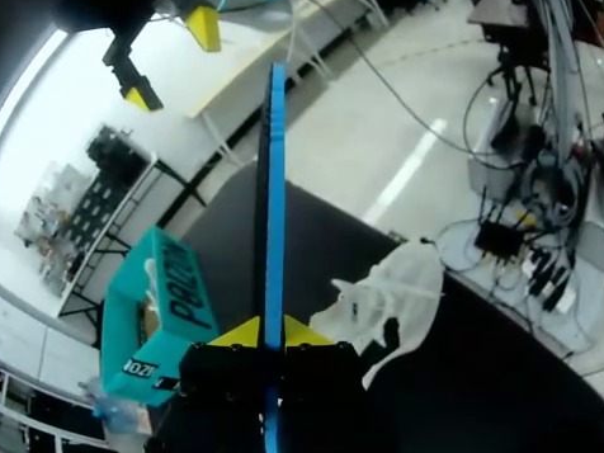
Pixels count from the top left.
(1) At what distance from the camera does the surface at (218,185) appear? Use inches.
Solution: 113.6 in from the camera.
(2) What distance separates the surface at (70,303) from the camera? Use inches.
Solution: It's roughly 101.3 in from the lens.
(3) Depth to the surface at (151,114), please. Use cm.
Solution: Close to 237.8 cm.
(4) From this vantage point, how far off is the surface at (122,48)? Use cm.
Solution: About 18.0 cm.
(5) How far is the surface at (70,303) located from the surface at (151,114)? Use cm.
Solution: roughly 282.7 cm
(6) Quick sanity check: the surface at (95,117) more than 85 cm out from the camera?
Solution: yes
